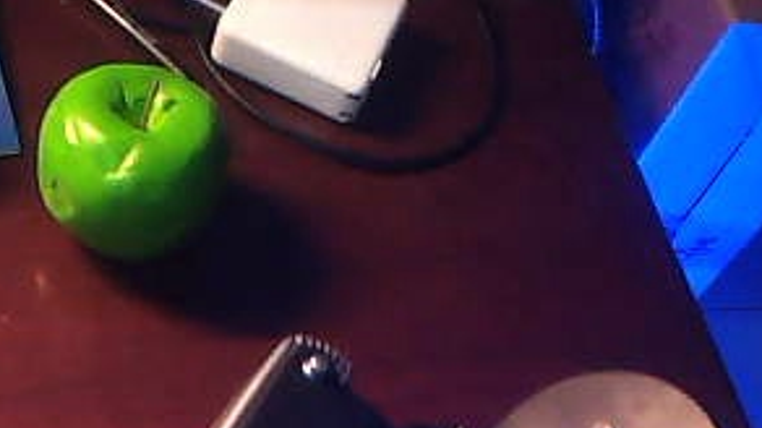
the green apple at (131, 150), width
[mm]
76 mm
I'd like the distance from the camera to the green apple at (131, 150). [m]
0.465 m
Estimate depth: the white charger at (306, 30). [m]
0.576 m
